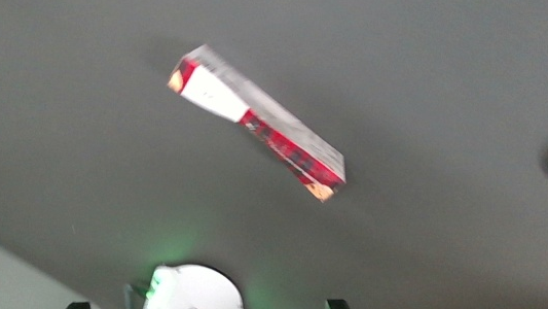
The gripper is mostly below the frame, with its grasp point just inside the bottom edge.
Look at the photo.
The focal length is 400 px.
If we only count the gripper's forward direction, how far is the cookie box located at (256, 123) from the fingertips? A rough figure will do.
Answer: About 0.31 meters.
Where does the cookie box located at (256, 123) sit laterally compared with the fingertips? A rough figure will do.
Answer: 0.04 meters right.
Say whether I should move up or down, in my camera's view, to point at the cookie box located at (256, 123).
Answer: Up.
